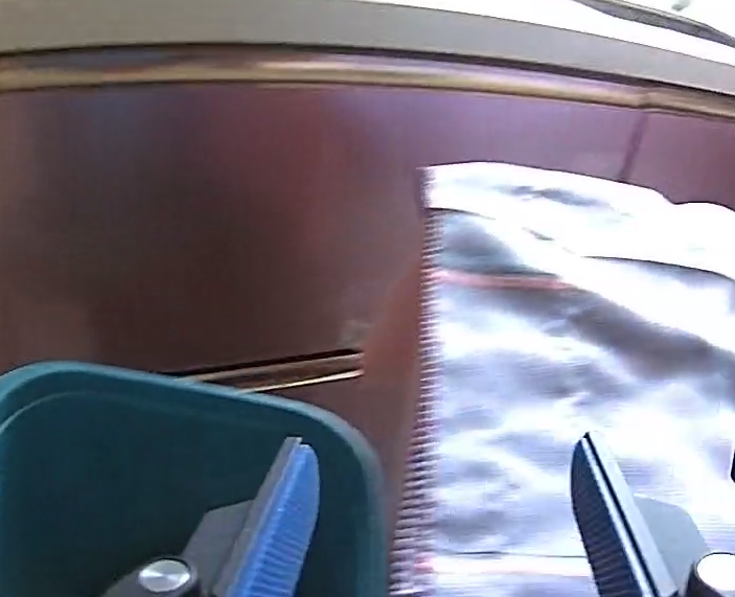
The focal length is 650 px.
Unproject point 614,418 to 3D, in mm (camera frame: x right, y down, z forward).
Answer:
(93, 47, 230)

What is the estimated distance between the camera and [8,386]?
0.26 m

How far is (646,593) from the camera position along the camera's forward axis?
0.235ft

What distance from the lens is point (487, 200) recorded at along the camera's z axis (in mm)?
354

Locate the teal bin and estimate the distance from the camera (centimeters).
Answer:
[71, 448], 28.5 centimeters

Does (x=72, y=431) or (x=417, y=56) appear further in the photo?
(x=417, y=56)

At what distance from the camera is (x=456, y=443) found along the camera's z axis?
214 millimetres

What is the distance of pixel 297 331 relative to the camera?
626 millimetres

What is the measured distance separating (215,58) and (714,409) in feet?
1.31

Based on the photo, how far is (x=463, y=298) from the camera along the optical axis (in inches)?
10.94

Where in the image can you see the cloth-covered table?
(646, 342)

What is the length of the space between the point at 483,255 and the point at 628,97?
0.43 metres

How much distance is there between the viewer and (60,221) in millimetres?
468

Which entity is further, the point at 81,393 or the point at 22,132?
the point at 22,132

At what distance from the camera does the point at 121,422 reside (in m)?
0.28

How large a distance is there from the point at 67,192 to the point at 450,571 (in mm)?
416

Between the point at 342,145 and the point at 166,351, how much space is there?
0.25 metres

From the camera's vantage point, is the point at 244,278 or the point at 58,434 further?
the point at 244,278

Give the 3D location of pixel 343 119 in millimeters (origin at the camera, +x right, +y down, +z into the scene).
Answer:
(-21, -145, 511)
